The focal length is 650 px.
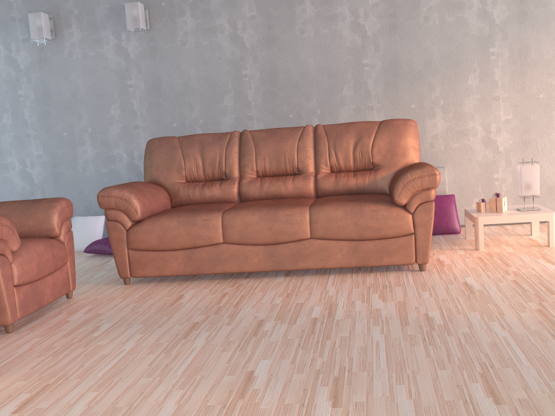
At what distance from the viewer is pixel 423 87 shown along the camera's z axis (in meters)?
5.56

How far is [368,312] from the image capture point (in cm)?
321

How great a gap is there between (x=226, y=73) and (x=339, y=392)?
4.04 metres

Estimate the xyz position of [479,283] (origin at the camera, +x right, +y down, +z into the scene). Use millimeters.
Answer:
(1129, 421, 3617)

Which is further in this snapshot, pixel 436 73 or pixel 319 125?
pixel 436 73

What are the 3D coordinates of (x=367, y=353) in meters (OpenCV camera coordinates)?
(0.36, 0.59, 2.60)

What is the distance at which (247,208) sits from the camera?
13.7 feet

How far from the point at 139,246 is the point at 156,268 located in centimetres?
18

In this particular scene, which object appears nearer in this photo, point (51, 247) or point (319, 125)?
point (51, 247)

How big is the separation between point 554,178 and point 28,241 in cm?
419

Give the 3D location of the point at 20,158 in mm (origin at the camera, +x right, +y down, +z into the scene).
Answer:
(-2394, -462, 6131)

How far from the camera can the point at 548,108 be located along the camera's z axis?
544 centimetres

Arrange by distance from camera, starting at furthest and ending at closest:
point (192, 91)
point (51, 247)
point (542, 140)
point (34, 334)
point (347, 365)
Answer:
1. point (192, 91)
2. point (542, 140)
3. point (51, 247)
4. point (34, 334)
5. point (347, 365)

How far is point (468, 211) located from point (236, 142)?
5.92 ft

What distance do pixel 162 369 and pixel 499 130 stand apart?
395cm

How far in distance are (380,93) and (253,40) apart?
1195 mm

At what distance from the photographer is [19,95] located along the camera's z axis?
19.9 ft

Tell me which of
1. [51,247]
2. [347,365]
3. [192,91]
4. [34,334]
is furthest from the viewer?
[192,91]

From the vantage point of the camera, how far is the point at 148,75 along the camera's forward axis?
5.87m

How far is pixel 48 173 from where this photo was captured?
6112 millimetres

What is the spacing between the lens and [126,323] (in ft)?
11.0

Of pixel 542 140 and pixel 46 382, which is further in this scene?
pixel 542 140

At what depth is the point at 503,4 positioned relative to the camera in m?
5.40
